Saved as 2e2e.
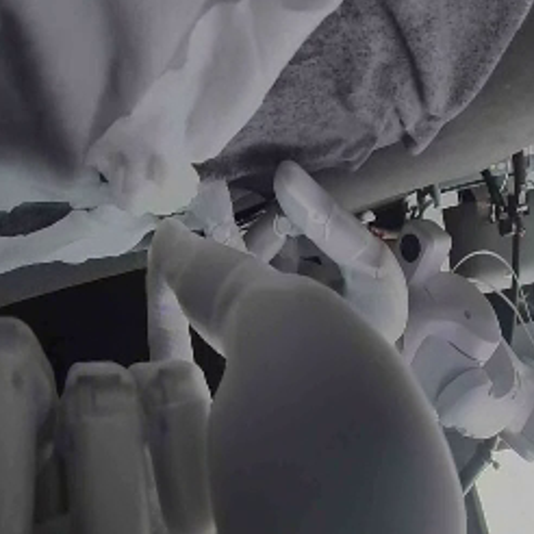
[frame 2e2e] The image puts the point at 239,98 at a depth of 9.0 cm.
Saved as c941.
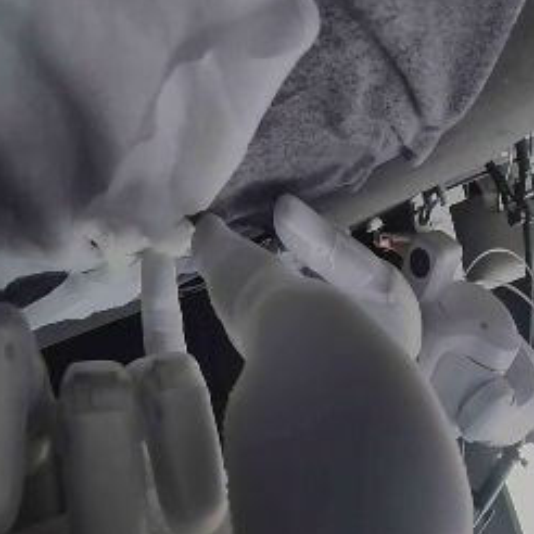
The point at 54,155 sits 5.6 cm from the camera.
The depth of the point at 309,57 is 7.6 cm.
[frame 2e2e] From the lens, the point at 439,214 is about 116.4 cm away.
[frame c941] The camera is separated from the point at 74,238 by 9.3 cm.
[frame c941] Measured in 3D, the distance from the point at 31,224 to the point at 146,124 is 4.4 cm.
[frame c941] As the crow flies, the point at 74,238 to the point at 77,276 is 4.2 cm.
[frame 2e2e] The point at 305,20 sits 6.7 cm from the camera.
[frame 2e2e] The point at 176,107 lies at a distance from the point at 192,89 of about 0.8 cm.
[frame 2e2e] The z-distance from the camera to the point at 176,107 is 8.8 cm.
